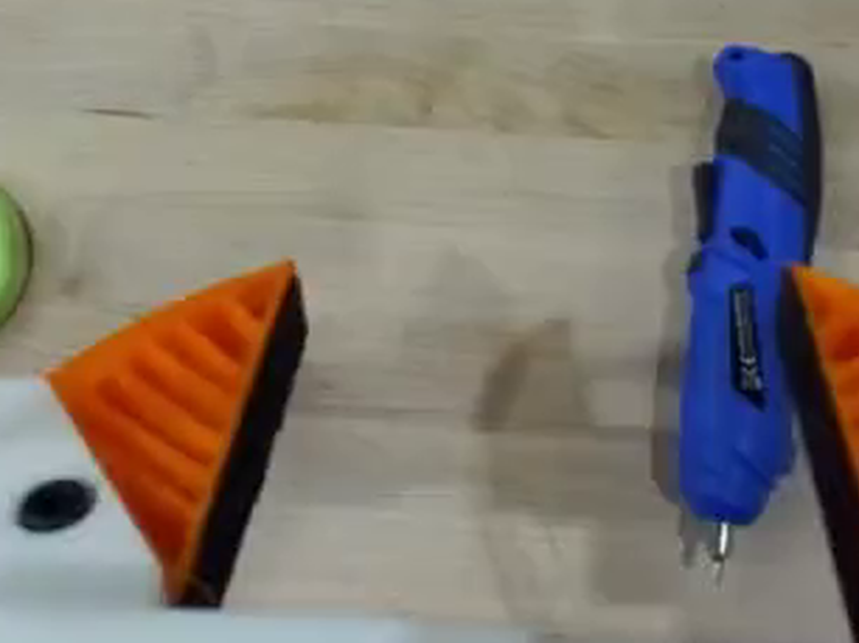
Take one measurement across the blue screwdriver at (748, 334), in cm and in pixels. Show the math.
Real span ≈ 20.1 cm
Endpoints: (737, 527), (765, 51)
Span in pixels = √((765 - 737)² + (527 - 51)²) = 477 px
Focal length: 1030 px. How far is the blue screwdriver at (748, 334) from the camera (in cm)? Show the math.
Distance from the camera = focal length × real span / span in pixels = 1030 × 20.1 / 477 = 43.4 cm
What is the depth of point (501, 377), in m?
0.463
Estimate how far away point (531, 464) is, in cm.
45.5
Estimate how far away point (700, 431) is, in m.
0.415
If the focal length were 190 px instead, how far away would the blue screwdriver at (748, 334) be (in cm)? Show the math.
Distance from the camera = focal length × real span / span in pixels = 190 × 20.1 / 477 = 8.0 cm
